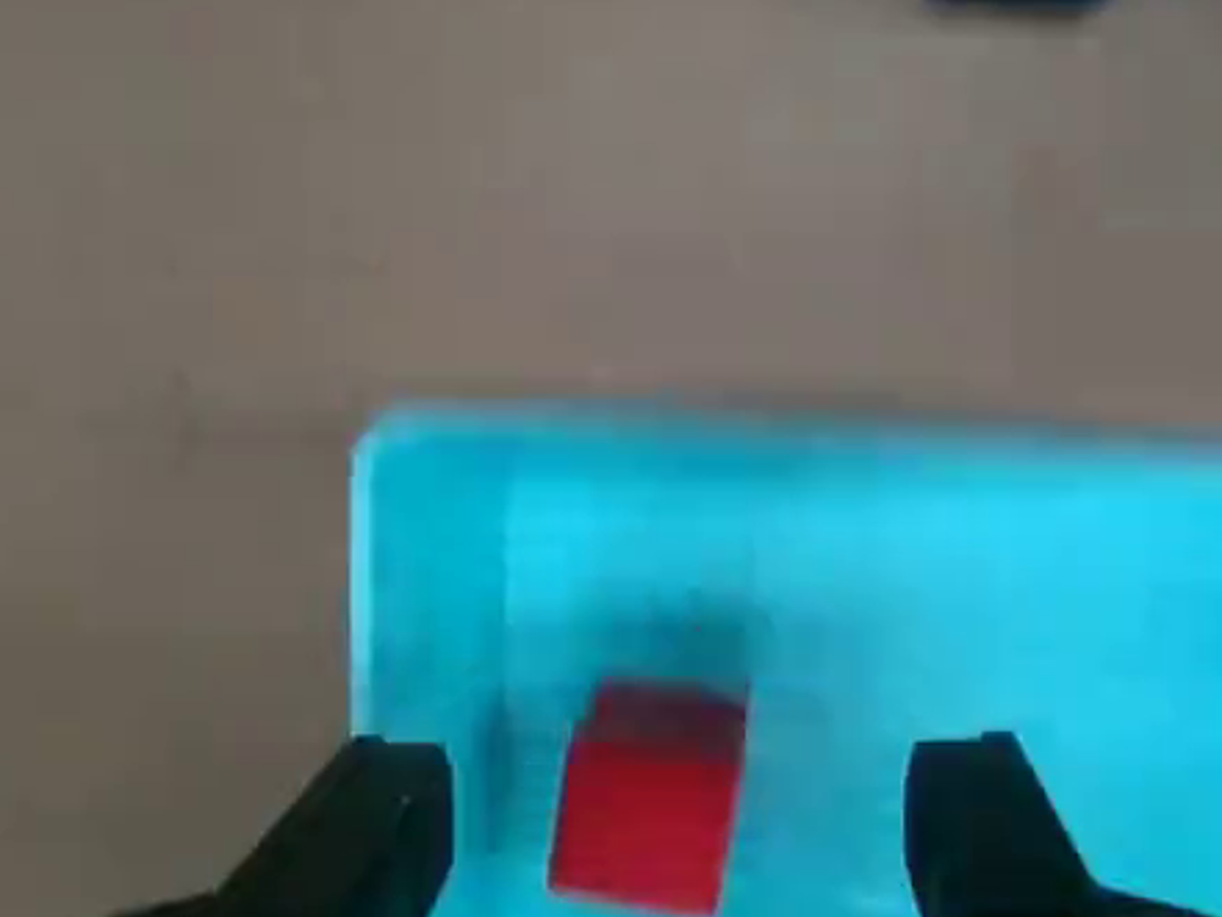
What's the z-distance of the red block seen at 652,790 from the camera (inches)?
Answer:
11.5
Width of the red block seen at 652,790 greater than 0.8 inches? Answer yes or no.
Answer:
yes
